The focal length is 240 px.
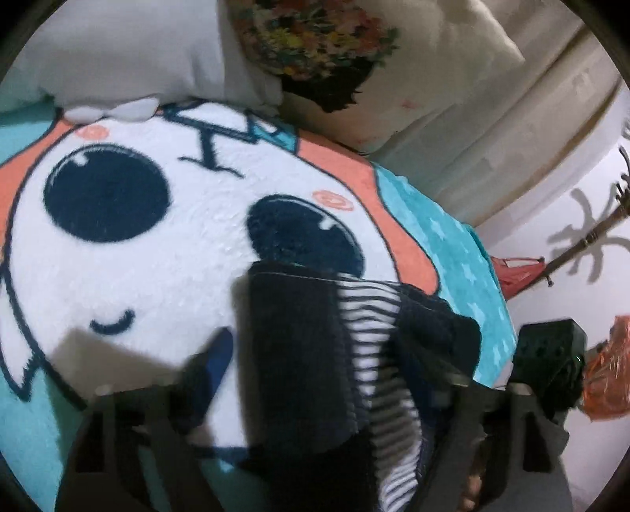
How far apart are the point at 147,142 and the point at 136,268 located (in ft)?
0.380

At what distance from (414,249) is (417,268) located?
0.032 metres

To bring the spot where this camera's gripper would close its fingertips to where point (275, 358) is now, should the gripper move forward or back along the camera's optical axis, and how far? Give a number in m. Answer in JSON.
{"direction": "back", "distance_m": 0.029}

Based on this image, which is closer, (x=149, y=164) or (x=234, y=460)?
(x=234, y=460)

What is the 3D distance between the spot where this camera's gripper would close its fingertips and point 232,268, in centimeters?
6.0

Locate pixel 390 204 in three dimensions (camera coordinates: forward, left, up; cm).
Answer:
(31.5, -10.7, 8.5)

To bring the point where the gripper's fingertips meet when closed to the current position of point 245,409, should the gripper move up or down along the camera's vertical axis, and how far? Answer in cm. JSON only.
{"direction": "down", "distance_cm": 3.8}

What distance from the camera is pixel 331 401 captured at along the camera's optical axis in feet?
0.305

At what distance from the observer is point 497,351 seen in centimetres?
33.2

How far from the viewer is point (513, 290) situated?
68.1 centimetres

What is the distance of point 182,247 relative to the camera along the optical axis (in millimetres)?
127

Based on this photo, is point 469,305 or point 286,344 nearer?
point 286,344

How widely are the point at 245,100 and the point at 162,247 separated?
207 mm

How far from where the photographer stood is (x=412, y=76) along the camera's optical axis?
7.32 inches

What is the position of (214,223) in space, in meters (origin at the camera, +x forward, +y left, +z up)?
(0.149, 0.066, 0.028)

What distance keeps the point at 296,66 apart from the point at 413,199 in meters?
0.291

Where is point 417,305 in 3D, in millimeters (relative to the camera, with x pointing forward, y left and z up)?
(132, -62, -24)

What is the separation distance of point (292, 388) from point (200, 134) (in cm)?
21.5

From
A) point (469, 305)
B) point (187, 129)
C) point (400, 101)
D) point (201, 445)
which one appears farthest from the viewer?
point (469, 305)

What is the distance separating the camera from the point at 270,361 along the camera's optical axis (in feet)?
0.335

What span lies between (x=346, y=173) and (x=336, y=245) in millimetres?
122

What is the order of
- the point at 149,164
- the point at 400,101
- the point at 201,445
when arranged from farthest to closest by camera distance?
the point at 400,101, the point at 149,164, the point at 201,445

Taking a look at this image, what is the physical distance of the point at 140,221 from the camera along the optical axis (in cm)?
11.6

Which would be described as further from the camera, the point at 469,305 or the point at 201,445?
the point at 469,305

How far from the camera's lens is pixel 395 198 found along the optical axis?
33.5 cm

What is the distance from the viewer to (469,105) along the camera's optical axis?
281 millimetres

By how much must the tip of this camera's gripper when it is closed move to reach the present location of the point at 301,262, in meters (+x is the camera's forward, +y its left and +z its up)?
(0.045, 0.009, 0.037)
